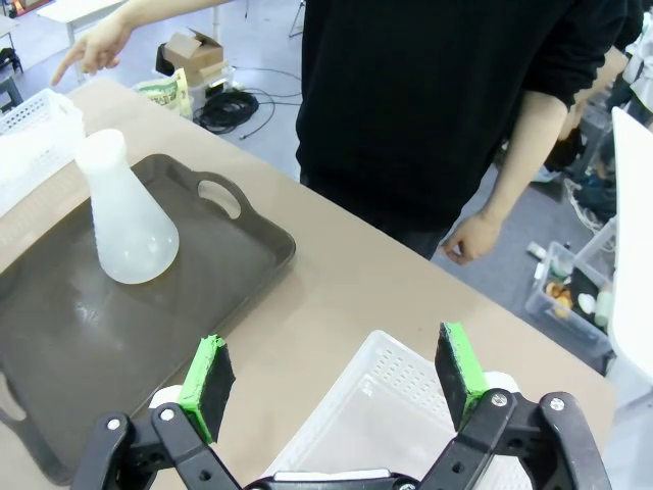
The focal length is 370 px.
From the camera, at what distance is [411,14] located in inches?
14.18

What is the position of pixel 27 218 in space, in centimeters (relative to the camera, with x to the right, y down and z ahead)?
(-46.7, -5.4, 44.0)

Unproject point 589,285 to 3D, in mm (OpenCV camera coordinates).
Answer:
(1244, 150, 1446)

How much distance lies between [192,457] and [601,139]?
8.159 feet

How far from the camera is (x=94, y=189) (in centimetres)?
30.1

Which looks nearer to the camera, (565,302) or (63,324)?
(63,324)

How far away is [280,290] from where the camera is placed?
0.423m

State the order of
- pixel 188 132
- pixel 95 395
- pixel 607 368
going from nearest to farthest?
pixel 95 395
pixel 188 132
pixel 607 368

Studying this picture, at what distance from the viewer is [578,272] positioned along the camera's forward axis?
148.2 centimetres

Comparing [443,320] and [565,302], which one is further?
[565,302]

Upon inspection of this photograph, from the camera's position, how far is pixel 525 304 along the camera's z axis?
1.482 meters

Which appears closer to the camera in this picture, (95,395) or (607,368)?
(95,395)

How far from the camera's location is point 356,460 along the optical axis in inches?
12.49

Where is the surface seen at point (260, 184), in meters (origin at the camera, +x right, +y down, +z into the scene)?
(-0.095, -0.100, 0.520)

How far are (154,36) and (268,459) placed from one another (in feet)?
11.984

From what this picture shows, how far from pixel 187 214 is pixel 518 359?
0.462 m

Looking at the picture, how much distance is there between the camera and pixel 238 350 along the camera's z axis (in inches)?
14.78

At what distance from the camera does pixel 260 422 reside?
1.094 ft

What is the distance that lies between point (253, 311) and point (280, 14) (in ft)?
12.434

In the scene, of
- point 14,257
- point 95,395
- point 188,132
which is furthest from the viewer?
point 188,132

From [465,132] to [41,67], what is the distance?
3.869m

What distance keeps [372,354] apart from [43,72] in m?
3.761

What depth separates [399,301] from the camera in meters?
0.430
